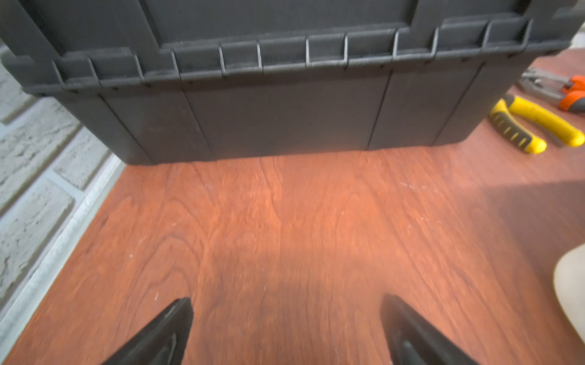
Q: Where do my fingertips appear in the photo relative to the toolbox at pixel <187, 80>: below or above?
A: below
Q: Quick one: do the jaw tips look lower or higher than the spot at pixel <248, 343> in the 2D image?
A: higher
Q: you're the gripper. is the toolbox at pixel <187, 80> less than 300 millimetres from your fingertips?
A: yes
